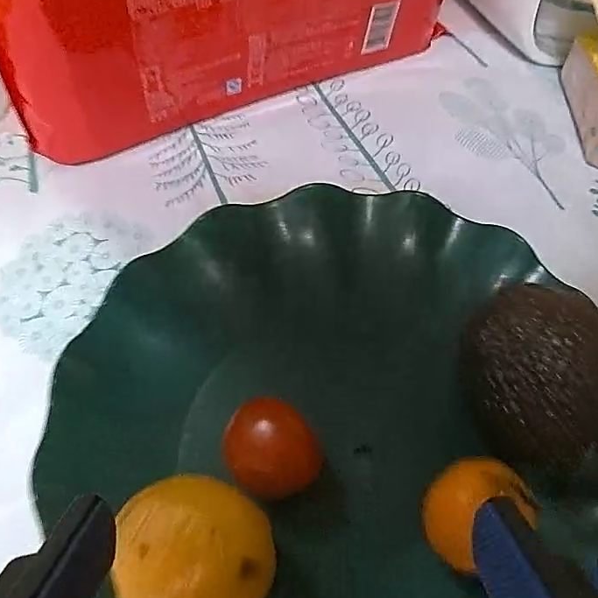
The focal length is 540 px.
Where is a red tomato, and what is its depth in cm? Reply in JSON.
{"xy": [271, 446], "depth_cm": 17.9}
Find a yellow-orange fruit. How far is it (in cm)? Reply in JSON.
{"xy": [193, 562], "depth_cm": 14.6}
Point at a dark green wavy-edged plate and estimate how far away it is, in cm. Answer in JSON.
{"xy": [291, 295], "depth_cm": 23.2}
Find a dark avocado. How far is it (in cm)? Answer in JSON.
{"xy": [541, 378], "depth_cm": 16.5}
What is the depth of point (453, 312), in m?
0.23
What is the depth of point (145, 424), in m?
0.21
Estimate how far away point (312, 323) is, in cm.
22.8
